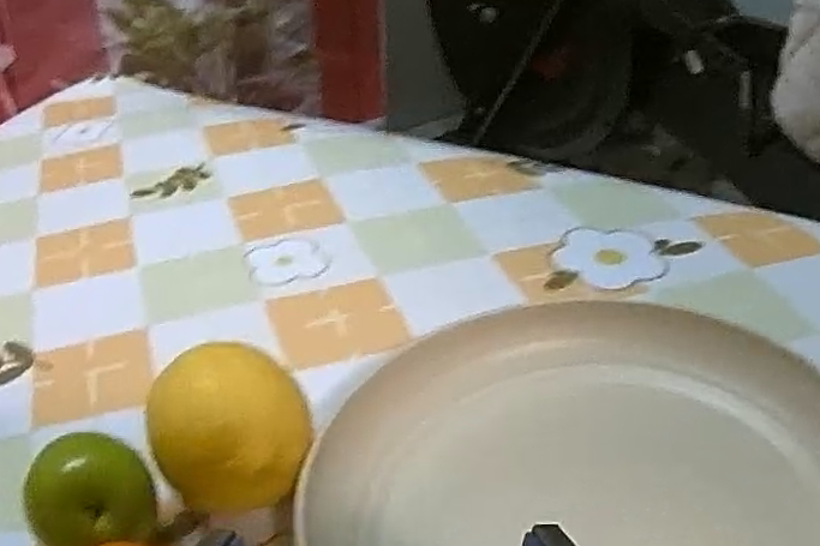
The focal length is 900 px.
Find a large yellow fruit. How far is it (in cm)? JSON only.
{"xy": [227, 415], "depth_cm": 27.6}
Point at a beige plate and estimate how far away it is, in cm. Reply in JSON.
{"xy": [687, 448], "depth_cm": 30.3}
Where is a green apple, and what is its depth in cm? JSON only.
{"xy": [87, 485], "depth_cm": 26.7}
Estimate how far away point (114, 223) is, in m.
0.48
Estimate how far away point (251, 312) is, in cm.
40.1
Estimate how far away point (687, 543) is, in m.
0.27
